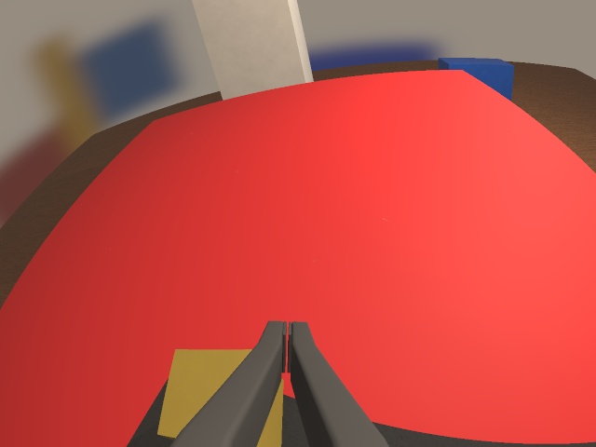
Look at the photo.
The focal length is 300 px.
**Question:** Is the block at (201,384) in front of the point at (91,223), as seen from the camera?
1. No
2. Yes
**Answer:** 2

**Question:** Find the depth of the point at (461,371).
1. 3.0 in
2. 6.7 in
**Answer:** 2

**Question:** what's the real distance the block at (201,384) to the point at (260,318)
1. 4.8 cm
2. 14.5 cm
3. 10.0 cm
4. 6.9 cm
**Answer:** 3

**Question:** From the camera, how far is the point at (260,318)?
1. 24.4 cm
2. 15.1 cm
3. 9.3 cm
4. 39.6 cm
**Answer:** 1

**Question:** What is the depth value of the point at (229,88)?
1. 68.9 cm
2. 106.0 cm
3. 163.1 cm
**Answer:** 2

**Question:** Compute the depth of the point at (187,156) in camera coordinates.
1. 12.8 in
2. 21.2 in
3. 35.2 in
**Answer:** 2

